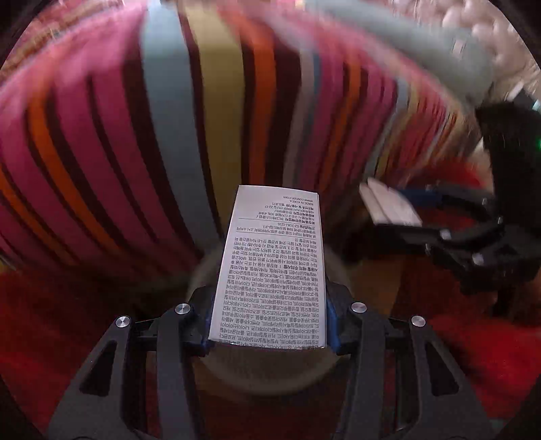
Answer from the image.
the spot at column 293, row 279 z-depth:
3.5 in.
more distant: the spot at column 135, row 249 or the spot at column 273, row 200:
The spot at column 135, row 249.
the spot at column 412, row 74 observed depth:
8.6 in.
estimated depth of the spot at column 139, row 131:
4.4 in.
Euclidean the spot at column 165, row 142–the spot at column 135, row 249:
5.3 in.
